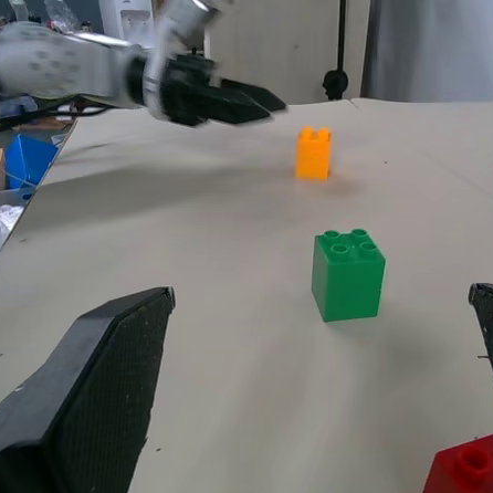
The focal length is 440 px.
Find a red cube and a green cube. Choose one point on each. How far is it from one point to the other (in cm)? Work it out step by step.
Red cube: at (490, 489), depth ≈ 12.1 cm
Green cube: at (346, 273), depth ≈ 22.6 cm
Difference across the image ≈ 6.5 cm
Depth difference = 22.6 - 12.1 = 10.5 cm
Distance = sqrt(difference across the image^2 + depth difference^2) = sqrt(6.5^2 + 10.5^2) = 12.3 cm
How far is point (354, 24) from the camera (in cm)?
110.0
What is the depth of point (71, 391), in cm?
6.1
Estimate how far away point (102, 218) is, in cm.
33.6
